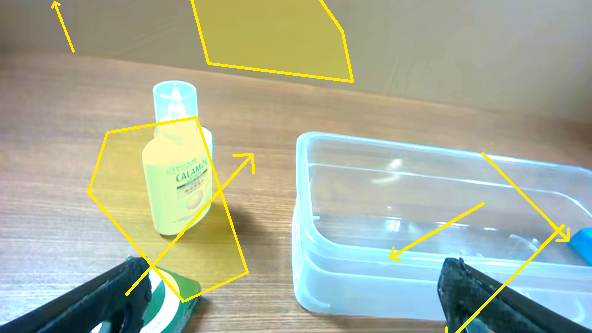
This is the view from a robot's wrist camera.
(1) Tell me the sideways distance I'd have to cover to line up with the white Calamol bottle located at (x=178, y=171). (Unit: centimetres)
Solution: Left: 9.2 centimetres.
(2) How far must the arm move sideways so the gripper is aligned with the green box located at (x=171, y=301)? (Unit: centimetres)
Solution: Left: 8.7 centimetres.
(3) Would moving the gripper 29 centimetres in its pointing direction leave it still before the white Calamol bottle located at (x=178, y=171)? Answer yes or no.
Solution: No.
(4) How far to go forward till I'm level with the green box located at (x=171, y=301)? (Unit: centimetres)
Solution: Approx. 7.5 centimetres.
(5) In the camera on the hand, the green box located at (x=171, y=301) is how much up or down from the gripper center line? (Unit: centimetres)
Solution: Down: 10.4 centimetres.
